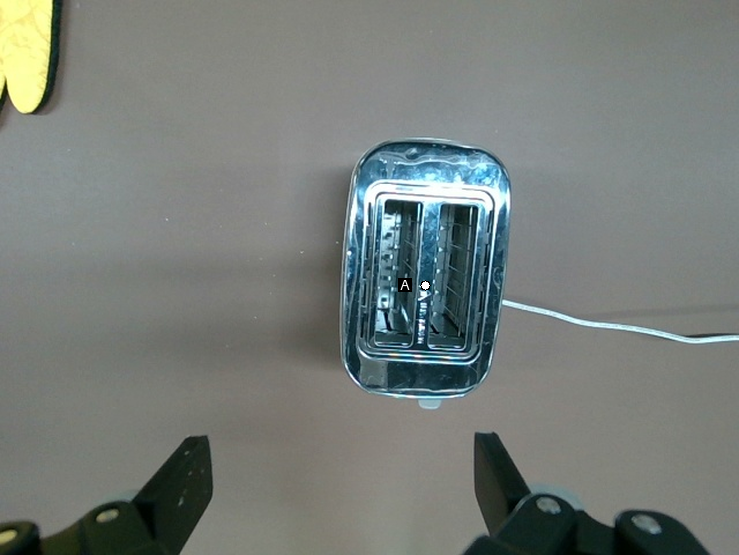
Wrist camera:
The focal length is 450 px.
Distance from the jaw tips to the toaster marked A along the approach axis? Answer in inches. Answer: Around 10.6 inches
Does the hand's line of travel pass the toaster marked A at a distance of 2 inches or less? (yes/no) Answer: No
